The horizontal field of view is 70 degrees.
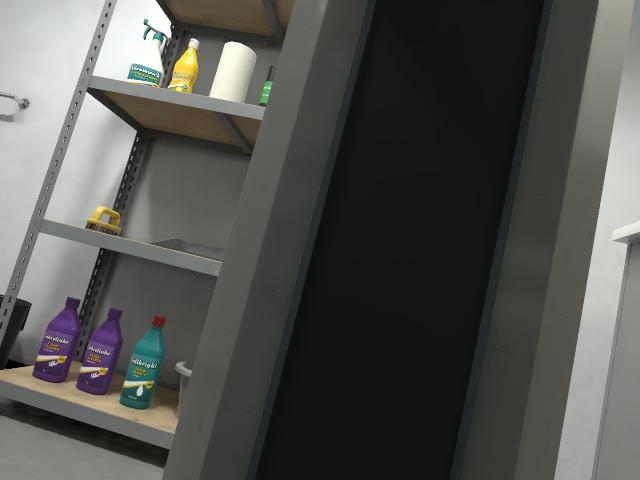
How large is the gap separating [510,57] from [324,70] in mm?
130

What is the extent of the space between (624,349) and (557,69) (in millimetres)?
1101

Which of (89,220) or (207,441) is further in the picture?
(89,220)

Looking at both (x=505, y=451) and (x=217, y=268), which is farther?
(x=217, y=268)

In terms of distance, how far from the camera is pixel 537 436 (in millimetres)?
287

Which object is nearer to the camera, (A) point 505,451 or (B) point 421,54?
(A) point 505,451

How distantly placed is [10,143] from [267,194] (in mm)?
2016

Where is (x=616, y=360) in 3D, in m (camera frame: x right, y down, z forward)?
(0.763, 0.310, 1.166)

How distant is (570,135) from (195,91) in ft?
5.683

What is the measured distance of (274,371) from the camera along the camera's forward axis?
0.974ft

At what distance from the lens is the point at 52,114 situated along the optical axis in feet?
6.144

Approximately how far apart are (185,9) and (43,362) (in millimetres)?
1354

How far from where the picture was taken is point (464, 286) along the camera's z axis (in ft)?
0.960

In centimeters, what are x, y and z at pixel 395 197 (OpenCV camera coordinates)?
(5.1, -2.9, 30.8)

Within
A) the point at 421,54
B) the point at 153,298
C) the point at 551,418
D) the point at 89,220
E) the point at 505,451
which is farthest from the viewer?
the point at 153,298

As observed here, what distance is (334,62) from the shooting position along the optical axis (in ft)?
1.082

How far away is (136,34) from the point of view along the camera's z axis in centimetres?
188.9

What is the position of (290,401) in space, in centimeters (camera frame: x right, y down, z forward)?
(-1.9, 10.5, 29.4)

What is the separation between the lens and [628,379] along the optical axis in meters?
1.095

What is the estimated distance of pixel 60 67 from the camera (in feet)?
6.252

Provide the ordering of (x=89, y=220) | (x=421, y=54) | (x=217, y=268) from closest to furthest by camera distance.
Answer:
(x=421, y=54), (x=217, y=268), (x=89, y=220)

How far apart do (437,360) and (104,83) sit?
1438 mm

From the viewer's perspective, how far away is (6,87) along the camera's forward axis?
1921mm
